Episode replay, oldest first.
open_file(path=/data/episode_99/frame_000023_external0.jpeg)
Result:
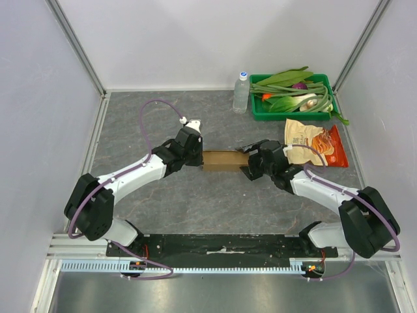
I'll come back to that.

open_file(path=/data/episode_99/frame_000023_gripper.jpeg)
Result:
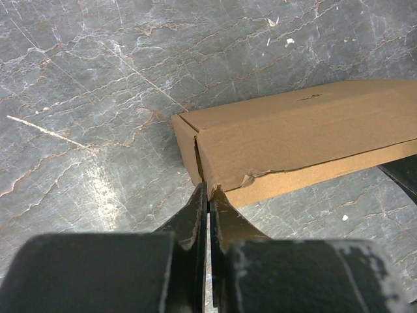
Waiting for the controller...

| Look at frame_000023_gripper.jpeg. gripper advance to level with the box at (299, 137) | 3.7cm |
